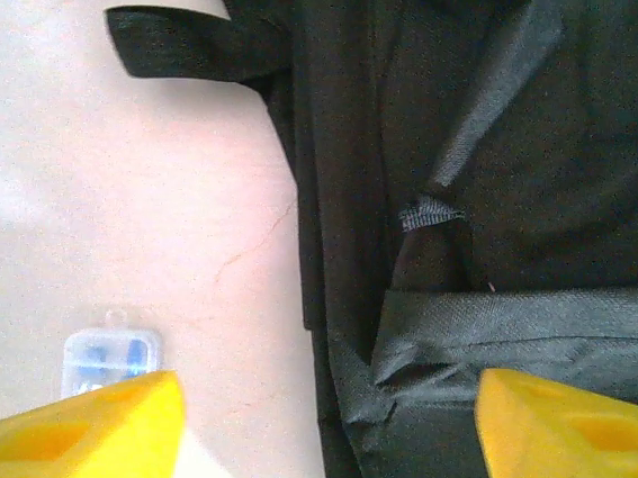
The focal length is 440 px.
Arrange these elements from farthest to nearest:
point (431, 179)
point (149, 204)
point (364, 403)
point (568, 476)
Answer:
point (149, 204)
point (364, 403)
point (431, 179)
point (568, 476)

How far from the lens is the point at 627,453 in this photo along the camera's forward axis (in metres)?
0.061

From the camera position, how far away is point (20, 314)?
0.735 feet

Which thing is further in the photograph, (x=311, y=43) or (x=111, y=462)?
(x=311, y=43)

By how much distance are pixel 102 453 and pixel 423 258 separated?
0.366 feet

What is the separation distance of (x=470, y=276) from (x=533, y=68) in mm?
75

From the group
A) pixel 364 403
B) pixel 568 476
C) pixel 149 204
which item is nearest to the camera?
pixel 568 476

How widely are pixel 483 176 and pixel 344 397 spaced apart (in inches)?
3.97

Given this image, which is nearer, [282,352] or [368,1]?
[368,1]

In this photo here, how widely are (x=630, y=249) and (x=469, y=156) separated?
71mm

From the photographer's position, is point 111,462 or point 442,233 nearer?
point 111,462

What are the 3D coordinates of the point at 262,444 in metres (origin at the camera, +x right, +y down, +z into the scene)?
(-0.028, 0.104, 0.226)

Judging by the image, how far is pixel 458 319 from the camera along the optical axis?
0.147 metres

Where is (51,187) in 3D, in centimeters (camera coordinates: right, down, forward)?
(-13.6, -2.6, 22.3)

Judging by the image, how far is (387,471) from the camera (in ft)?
0.597

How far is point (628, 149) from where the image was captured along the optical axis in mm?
159

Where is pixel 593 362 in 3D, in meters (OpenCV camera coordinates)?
(0.102, 0.046, 0.163)

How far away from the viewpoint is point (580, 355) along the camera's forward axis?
0.160 metres

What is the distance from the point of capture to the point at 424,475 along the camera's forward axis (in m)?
0.183

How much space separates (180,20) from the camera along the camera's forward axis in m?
0.186

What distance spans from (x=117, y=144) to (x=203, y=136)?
4.4cm

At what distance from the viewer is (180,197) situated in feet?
0.732

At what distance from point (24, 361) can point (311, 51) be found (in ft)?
0.677
